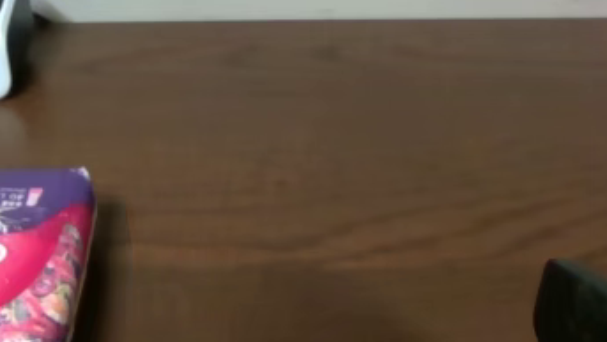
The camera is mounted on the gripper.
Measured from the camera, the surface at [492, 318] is 31.2 centimetres away.
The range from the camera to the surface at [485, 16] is 61.7 centimetres.
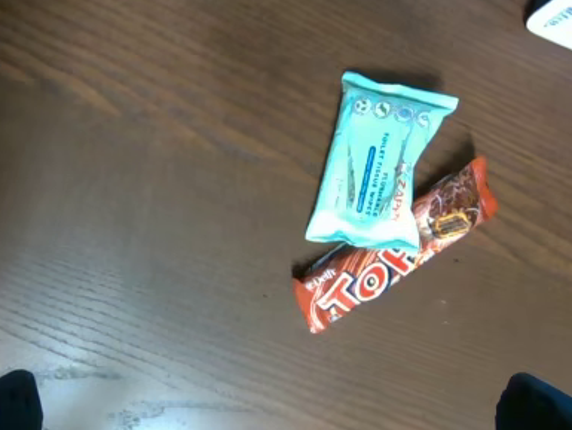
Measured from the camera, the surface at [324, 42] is 37.8 centimetres away.
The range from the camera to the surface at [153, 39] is 34.9 centimetres.
